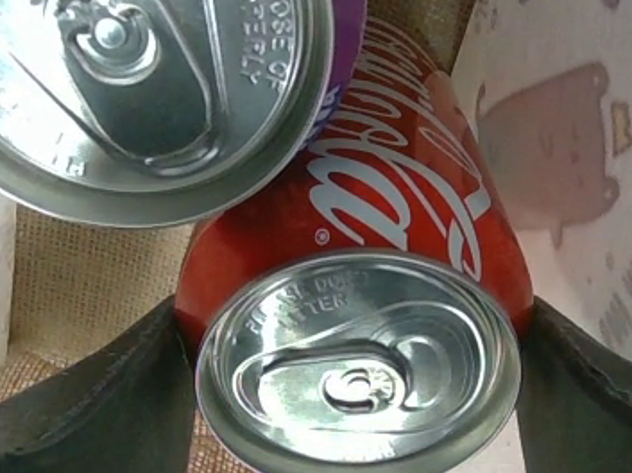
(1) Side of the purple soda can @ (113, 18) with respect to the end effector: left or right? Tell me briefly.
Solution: The purple soda can @ (113, 18)? left.
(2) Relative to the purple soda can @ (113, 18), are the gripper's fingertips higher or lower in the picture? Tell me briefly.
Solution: The gripper's fingertips are lower in the picture.
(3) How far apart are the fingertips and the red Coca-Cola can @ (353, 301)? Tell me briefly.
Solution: roughly 43 mm
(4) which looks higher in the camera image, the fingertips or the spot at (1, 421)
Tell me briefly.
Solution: The fingertips are higher in the camera image.
